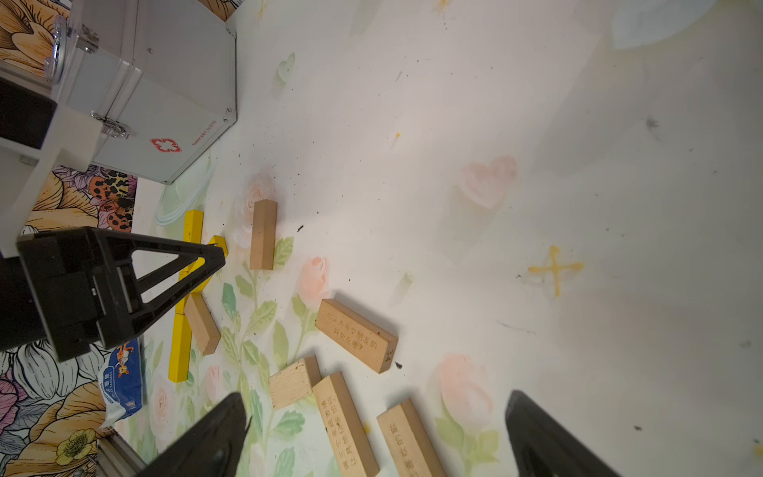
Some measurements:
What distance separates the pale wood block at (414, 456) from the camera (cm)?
17.6 cm.
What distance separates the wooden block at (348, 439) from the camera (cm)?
20.7 cm.
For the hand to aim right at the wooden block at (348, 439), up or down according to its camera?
Down.
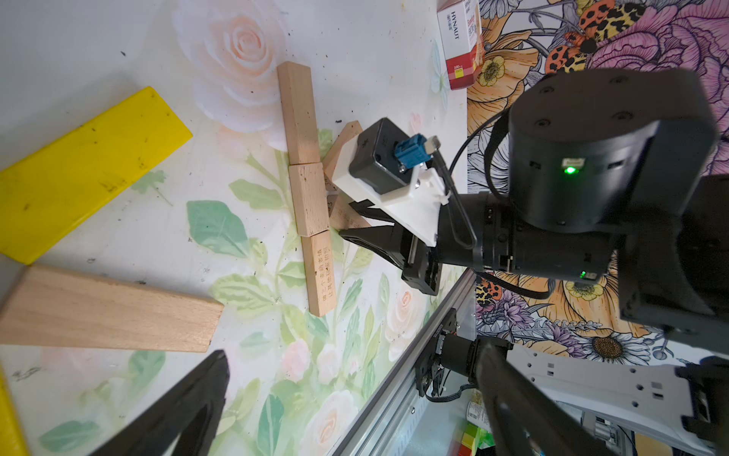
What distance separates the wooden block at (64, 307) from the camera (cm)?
11.5 cm.
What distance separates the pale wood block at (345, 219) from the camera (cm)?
27.5 cm.
